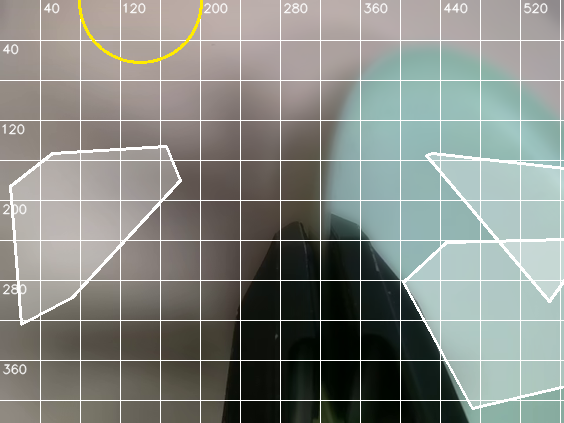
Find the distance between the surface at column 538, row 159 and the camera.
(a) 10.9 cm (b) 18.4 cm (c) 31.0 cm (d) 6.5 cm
b
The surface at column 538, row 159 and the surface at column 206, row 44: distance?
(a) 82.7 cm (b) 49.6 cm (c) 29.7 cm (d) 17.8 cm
d
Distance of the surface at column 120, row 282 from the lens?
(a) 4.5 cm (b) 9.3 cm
b
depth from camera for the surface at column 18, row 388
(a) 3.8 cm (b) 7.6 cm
b
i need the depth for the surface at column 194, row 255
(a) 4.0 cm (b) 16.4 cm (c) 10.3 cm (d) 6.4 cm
c
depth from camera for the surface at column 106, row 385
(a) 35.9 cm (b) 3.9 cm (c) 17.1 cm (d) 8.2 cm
d
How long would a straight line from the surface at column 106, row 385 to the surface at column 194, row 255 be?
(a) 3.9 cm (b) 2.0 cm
a
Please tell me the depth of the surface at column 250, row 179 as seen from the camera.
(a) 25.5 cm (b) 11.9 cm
b
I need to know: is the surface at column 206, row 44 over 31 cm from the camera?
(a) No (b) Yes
a
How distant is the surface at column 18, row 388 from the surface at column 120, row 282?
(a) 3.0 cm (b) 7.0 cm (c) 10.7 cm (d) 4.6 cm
a
